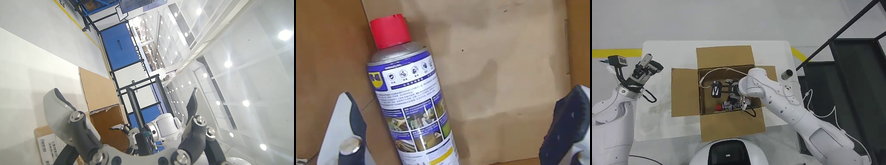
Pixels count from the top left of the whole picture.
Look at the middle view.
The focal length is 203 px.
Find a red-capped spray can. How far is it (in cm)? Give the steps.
Location: (414, 113)
Edges: (383, 115), (443, 96)
Size in the image = √((443 − 383)² + (115 − 96)²) = 63 px
True size ≈ 6.2 cm
Distance = focal length × true size ÷ size in the image = 203 × 6.2 ÷ 63 = 20.0 cm
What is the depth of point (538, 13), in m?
0.224
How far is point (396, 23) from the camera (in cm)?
18.5
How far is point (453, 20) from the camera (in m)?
0.226
